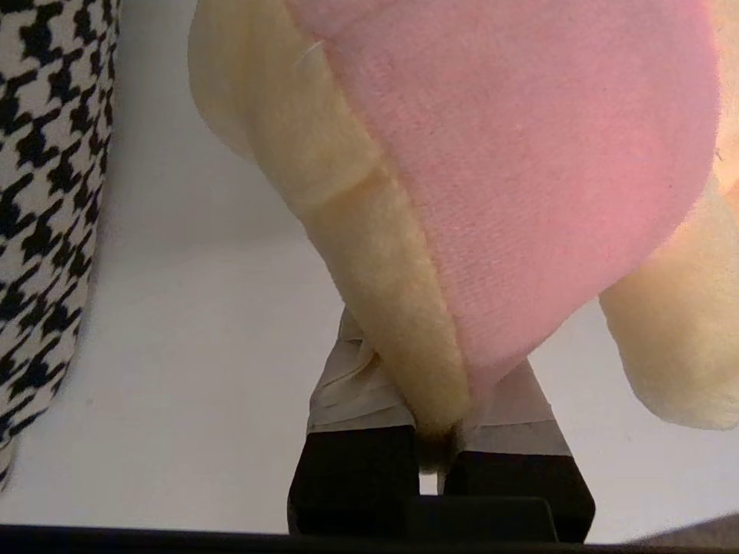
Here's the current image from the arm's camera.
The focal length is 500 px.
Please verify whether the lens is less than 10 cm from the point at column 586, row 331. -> No
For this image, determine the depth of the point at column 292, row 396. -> 20.0 cm
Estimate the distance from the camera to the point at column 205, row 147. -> 21.6 cm
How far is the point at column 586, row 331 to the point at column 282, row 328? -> 13.8 cm
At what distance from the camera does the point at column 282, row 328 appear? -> 20.5 cm
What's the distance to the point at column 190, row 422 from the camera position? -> 19.1 cm
